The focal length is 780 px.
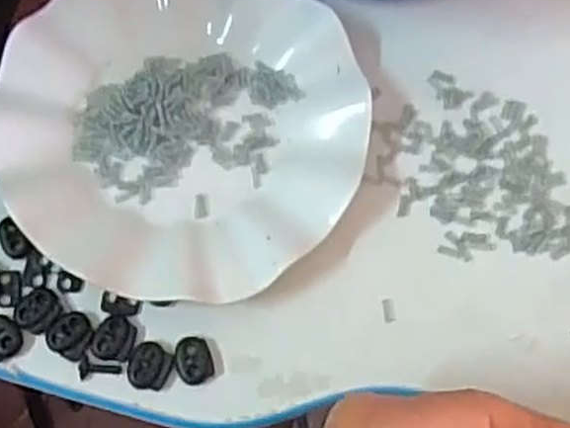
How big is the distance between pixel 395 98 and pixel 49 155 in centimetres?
18.1

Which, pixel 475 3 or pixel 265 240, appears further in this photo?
pixel 475 3

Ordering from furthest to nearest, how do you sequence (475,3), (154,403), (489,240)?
1. (475,3)
2. (489,240)
3. (154,403)

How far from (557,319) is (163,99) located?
21.7 cm

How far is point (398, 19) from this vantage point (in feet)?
1.401

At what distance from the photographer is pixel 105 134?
1.272 ft

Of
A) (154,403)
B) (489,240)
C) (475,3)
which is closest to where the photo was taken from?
(154,403)

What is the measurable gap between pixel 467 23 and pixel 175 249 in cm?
20.1

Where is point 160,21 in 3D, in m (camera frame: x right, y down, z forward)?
(-0.066, -0.103, 0.408)

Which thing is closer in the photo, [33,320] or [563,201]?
[33,320]

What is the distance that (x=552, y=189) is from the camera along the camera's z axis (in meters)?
0.403

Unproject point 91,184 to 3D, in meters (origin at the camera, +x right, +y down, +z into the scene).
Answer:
(-0.096, -0.015, 0.382)

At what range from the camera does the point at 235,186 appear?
38.8 centimetres

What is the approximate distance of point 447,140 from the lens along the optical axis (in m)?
0.407

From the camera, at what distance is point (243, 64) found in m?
0.405

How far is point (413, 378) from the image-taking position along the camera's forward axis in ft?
1.213

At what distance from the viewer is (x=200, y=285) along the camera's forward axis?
1.157 ft

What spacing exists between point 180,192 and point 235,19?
0.100 m

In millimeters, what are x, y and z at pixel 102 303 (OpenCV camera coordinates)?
(-87, 43, 368)

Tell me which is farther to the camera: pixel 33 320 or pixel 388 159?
pixel 388 159

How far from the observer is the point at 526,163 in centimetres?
40.6

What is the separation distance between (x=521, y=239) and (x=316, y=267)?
0.331 feet

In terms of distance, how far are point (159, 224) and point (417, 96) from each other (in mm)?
150
